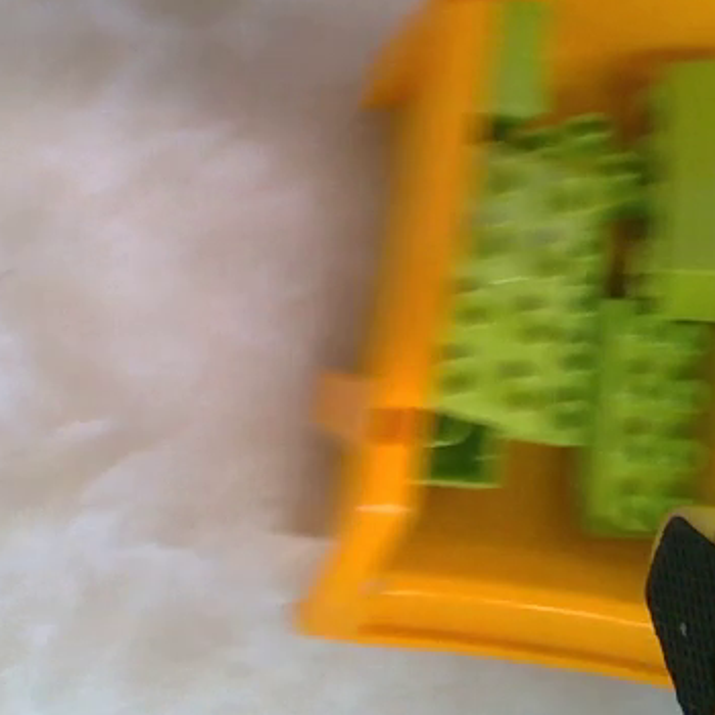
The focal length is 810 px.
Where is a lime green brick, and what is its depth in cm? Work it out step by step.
Pixel: (638, 466)
Edge pixels: (628, 534), (661, 320)
Span in the image = sqrt((661 - 628)**2 + (534 - 320)**2) = 217 px
Physical span ~ 5.7 cm
Distance = focal length * physical span / span in the image = 810 * 5.7 / 217 = 21.3 cm
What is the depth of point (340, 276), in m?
0.233
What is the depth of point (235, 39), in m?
0.238
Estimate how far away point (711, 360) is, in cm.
21.8
